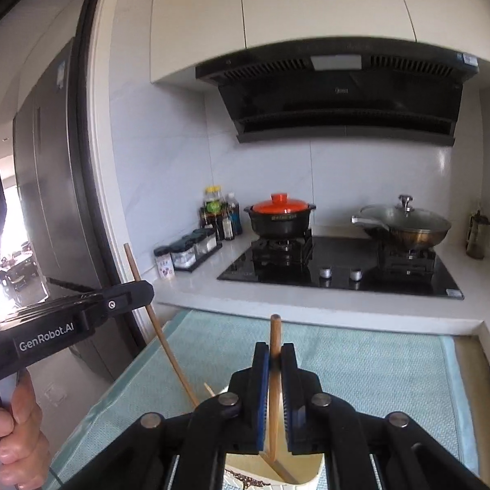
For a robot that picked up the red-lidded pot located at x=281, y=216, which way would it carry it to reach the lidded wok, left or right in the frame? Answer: Right
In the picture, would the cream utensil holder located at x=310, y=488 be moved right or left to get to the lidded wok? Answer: Right
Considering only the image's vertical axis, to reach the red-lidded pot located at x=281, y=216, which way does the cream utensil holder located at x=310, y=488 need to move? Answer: Up
